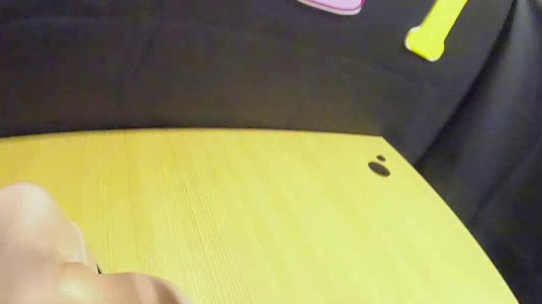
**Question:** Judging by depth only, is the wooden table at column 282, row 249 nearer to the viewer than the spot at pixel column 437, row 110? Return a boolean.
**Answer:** True

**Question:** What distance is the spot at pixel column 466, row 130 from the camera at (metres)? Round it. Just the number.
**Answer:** 0.91

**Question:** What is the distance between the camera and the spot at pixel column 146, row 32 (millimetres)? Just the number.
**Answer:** 398

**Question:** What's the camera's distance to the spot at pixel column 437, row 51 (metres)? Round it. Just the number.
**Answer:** 0.65

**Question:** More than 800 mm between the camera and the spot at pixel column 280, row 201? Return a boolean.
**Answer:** False

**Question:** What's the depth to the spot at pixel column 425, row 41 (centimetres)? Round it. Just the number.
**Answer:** 61

